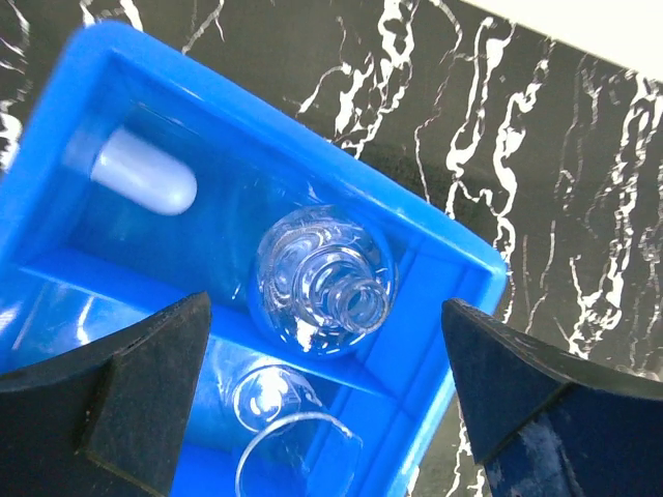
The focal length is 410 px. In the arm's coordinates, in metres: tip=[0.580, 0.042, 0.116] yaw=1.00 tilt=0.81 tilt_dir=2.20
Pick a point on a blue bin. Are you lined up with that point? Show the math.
Blue bin: at (75, 238)
Where the gripper would land if lowered straight down: (302, 287)
Error right in the image: about -0.100 m
Error up in the image: about 0.018 m
Image right, in the arm's axes = (cos(yaw), sin(yaw)) = (cos(1.00), sin(1.00)) = (0.540, 0.841)
Image up, in the arm's axes = (-sin(yaw), cos(yaw)) = (-0.841, 0.540)
Move = error right * image right + error up * image up = -0.100 * (0.540, 0.841) + 0.018 * (-0.841, 0.540) = (-0.069, -0.074) m
New position = tip + move = (0.580, 0.042) + (-0.069, -0.074) = (0.511, -0.032) m
Distance to move = sqrt((-0.069)^2 + (-0.074)^2) = 0.101 m
Lined up (within 0.02 m)? 0.101 >= 0.02, so no
